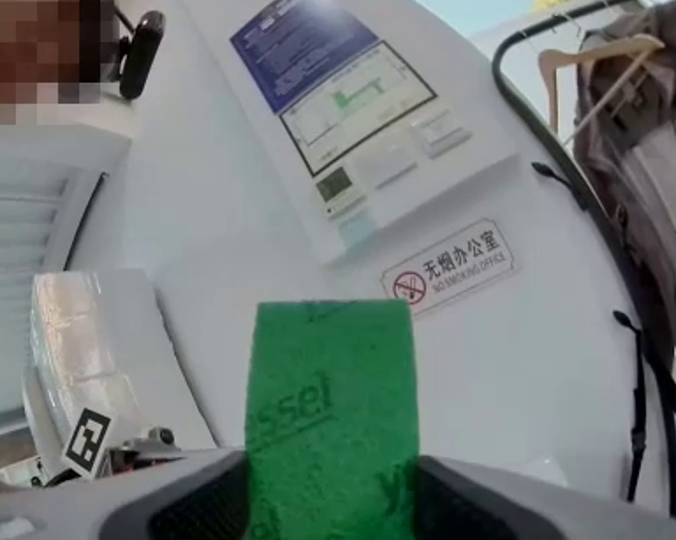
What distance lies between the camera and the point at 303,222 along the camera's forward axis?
23.56 inches

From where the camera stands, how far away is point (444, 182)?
1.569ft

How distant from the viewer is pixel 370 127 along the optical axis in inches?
21.49

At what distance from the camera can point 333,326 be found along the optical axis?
4.26 inches

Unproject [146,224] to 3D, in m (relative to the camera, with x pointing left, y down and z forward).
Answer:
(0.753, -0.208, 0.932)

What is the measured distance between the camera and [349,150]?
56.1cm

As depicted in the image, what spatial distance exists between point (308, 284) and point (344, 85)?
476 mm

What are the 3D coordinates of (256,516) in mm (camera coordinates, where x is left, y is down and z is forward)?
(32, 94, 73)

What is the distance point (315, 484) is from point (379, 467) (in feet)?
0.085

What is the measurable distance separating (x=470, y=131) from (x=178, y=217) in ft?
2.889

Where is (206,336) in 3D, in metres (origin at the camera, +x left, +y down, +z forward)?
(0.408, 0.198, 0.749)

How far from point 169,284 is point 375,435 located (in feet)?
3.171

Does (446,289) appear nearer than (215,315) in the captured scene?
Yes

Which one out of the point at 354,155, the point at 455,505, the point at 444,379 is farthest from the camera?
the point at 354,155

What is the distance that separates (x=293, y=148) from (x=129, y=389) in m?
0.772

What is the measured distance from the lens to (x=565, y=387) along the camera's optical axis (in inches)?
14.30

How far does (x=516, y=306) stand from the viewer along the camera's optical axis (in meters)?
0.423

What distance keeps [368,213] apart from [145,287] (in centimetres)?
80.5

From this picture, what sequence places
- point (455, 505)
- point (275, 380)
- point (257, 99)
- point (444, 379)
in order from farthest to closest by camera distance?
point (257, 99)
point (444, 379)
point (275, 380)
point (455, 505)

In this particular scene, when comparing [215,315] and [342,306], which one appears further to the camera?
[215,315]

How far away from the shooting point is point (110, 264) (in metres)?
1.080

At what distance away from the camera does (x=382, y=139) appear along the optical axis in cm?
53.3

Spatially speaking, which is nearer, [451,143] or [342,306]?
[342,306]
